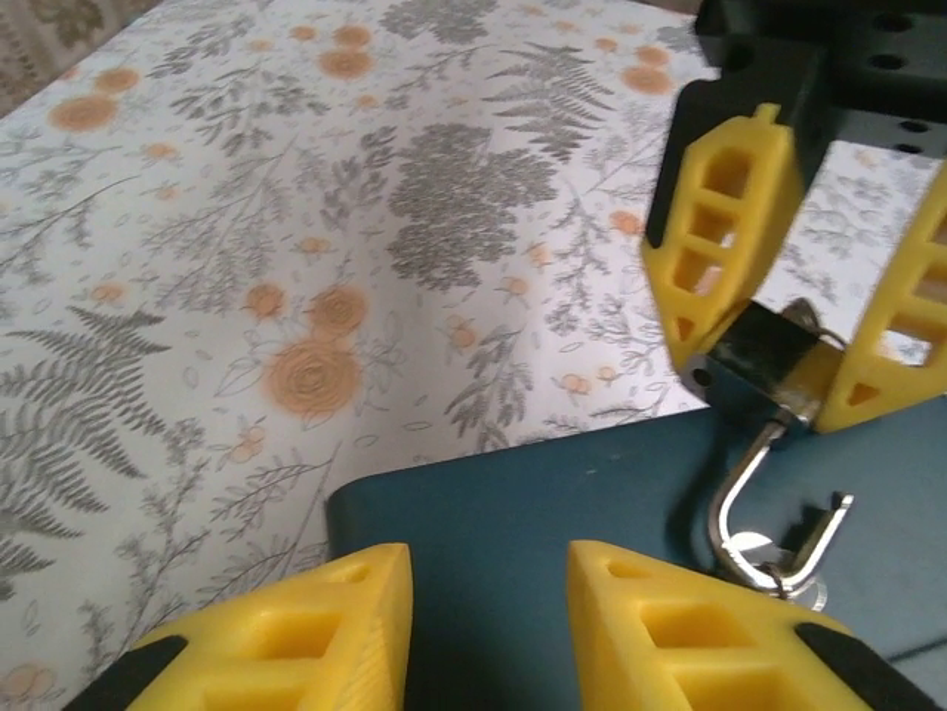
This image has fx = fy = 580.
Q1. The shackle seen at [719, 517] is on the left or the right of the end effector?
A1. right

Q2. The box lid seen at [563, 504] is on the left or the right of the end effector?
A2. right

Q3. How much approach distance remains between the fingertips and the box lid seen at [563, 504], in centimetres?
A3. 3 cm

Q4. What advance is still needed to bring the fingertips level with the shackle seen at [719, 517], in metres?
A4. 0.02 m

